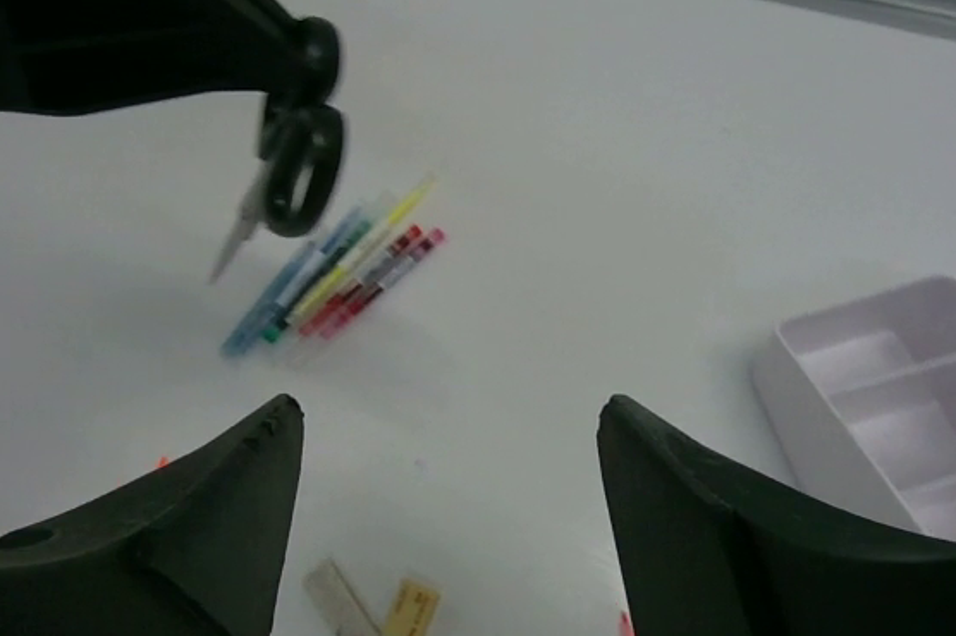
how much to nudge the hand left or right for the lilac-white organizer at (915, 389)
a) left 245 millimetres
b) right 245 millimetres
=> b)
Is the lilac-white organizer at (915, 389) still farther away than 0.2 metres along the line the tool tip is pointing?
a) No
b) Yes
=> a)
